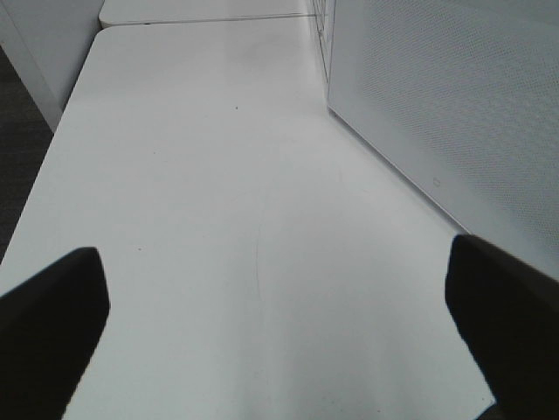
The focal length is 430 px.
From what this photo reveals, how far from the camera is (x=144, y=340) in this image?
0.366 metres

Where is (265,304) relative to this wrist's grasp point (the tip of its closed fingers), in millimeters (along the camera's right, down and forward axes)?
(-10, 69, 261)

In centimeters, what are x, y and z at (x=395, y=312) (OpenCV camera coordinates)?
(10.1, 10.5, 37.3)

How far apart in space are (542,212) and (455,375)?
0.142 m

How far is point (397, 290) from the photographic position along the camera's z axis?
0.386 metres

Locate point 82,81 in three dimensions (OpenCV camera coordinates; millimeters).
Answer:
(-272, -151, 605)

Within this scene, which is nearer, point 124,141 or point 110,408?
point 110,408

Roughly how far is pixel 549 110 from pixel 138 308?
1.162ft

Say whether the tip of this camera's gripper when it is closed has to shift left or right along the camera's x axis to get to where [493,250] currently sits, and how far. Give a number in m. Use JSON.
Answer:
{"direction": "right", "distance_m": 0.054}

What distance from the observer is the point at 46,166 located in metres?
0.502

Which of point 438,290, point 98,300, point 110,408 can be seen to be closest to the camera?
point 98,300

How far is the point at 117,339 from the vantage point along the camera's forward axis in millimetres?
367

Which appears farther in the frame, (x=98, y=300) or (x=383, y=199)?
(x=383, y=199)

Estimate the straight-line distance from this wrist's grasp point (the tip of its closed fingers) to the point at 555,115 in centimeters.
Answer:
25.7

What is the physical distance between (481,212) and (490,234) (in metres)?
0.022

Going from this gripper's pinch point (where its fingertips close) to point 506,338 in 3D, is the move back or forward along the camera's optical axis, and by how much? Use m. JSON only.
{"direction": "back", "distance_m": 0.023}

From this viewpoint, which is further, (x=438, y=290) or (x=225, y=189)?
(x=225, y=189)

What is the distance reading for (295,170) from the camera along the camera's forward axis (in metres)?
0.483

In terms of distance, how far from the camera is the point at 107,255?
1.378 ft

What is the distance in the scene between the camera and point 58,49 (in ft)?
1.892

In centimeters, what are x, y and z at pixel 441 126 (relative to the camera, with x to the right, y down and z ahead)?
(14.3, -5.6, 37.9)

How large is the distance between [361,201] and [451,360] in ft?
0.560

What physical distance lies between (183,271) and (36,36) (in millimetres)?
354

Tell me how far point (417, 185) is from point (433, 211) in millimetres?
31

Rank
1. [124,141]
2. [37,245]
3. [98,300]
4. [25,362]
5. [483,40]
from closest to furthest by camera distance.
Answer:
[25,362], [98,300], [483,40], [37,245], [124,141]

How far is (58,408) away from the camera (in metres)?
0.097

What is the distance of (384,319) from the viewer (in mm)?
369
